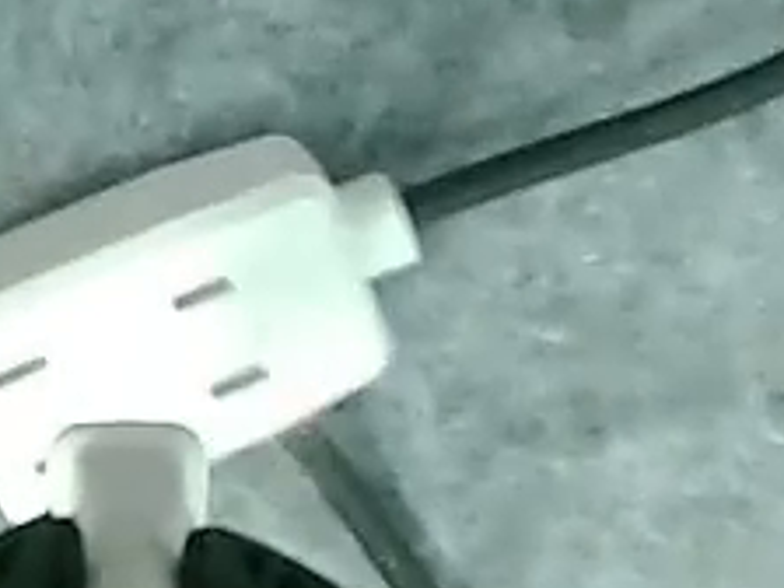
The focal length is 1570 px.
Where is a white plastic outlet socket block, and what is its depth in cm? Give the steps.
Position in the image: (194, 299)
Endpoints: (124, 183), (231, 452)
Size in the image = sqrt((231 - 124)^2 + (452 - 183)^2) = 289 px
True size ≈ 3.3 cm
Depth = focal length * true size / size in the image = 1570 * 3.3 / 289 = 17.9 cm
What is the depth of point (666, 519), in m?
0.219
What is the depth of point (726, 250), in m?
0.205
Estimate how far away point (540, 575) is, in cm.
21.8
